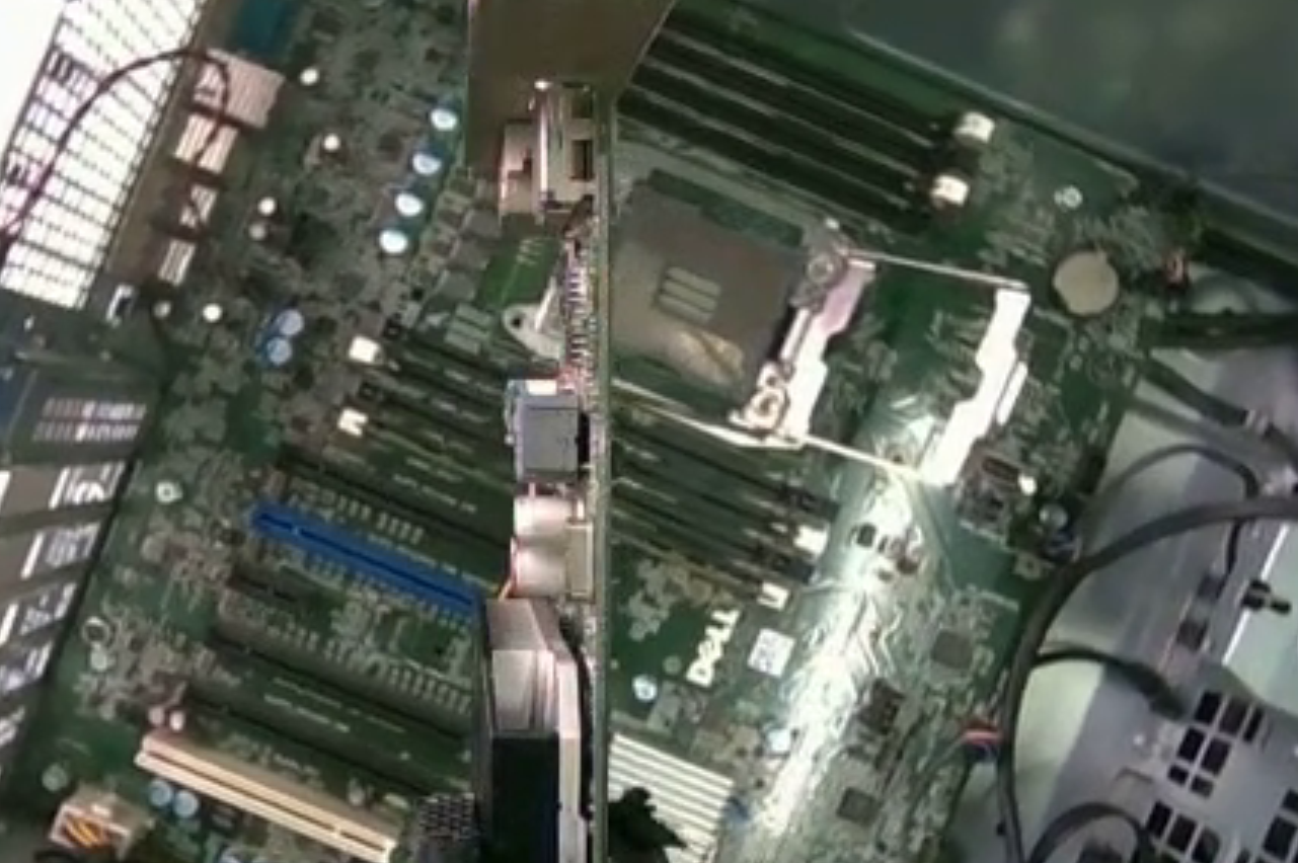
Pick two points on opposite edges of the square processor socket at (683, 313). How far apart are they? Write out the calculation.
Real size ≈ 4.8 cm
Endpoints: (662, 367), (719, 225)
Size in the image = √((719 − 662)² + (367 − 225)²) = 153 px
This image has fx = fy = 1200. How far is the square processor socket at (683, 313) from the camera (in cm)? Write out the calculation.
Distance = focal length × real size ÷ size in the image = 1200 × 4.8 ÷ 153 = 37.6 cm
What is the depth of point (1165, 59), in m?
0.31
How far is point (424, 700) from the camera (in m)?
0.38
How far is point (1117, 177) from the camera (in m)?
0.38
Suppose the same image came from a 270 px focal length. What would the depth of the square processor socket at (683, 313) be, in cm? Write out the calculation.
Distance = focal length × real size ÷ size in the image = 270 × 4.8 ÷ 153 = 8.5 cm
